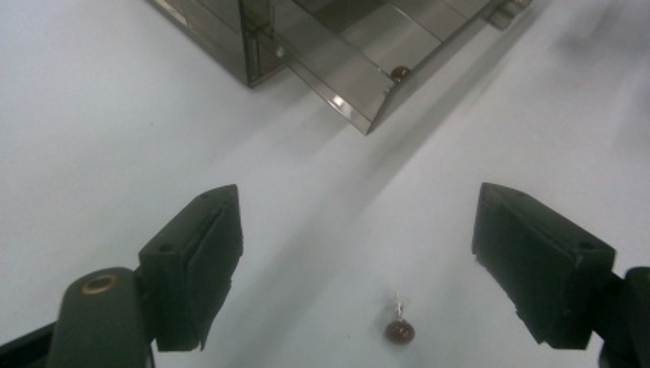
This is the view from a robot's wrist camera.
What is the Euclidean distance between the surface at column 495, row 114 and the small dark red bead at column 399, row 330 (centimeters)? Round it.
Roughly 14 centimeters in a straight line.
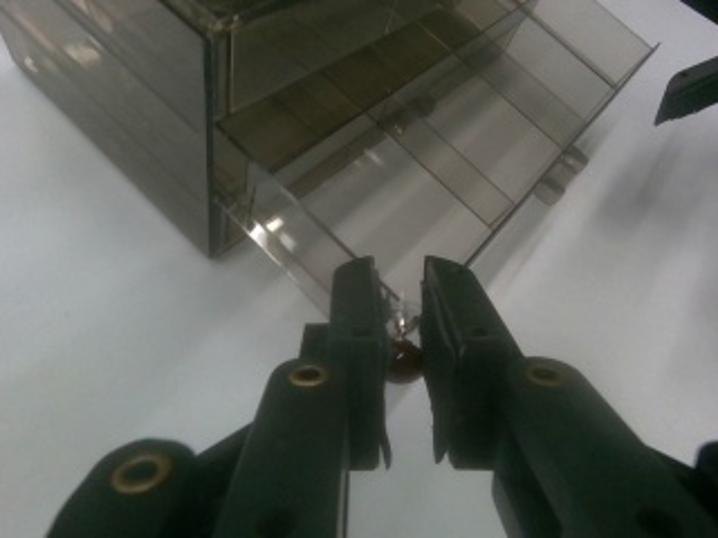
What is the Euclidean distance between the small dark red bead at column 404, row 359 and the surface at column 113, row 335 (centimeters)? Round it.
Roughly 12 centimeters in a straight line.
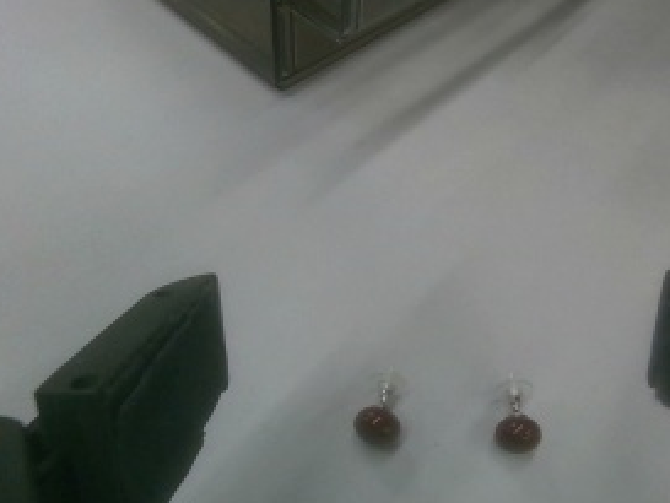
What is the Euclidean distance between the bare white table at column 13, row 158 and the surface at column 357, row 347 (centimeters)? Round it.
Roughly 12 centimeters in a straight line.
